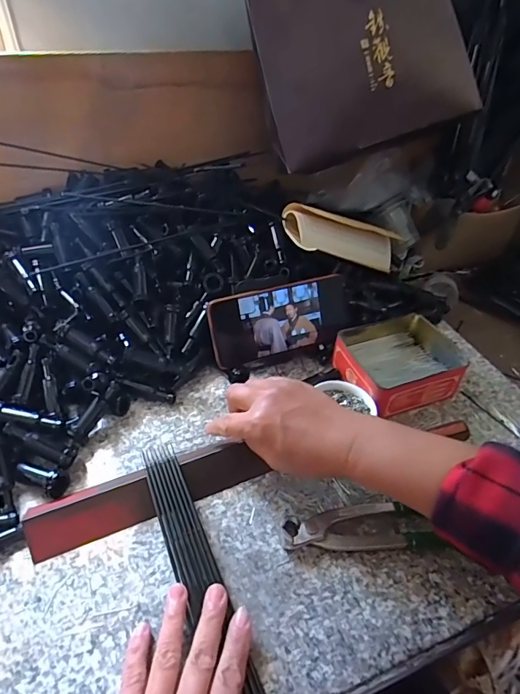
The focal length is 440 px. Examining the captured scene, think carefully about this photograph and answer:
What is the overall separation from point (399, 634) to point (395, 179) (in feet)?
2.048

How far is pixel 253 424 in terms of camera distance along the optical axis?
0.353 m

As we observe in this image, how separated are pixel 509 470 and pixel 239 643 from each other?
0.706ft

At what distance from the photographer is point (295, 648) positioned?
315 mm

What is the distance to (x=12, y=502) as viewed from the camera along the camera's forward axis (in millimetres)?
377

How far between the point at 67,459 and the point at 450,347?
1.385 ft

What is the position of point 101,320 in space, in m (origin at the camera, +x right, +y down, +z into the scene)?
(-0.182, -0.031, 0.503)

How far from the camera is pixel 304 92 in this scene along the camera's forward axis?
54.0 cm

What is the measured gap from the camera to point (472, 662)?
0.759 m

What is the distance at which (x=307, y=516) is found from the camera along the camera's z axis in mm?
391

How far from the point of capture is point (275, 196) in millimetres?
689

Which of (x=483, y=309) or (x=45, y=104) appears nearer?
(x=45, y=104)

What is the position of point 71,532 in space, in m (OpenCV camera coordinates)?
(-0.155, 0.153, 0.362)

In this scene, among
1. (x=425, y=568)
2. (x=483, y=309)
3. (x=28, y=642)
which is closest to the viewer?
(x=28, y=642)

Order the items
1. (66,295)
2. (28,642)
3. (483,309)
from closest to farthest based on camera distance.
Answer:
(28,642) → (66,295) → (483,309)

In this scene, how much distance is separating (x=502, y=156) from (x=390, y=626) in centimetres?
74.3

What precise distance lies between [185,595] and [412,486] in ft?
0.598

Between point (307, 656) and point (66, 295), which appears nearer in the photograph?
point (307, 656)

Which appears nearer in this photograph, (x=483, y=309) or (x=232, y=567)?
(x=232, y=567)

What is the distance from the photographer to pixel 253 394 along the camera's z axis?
37.2 cm

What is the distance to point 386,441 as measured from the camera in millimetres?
338

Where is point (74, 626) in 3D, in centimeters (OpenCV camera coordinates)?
(-13.4, 20.3, 31.8)

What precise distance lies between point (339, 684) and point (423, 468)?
158mm
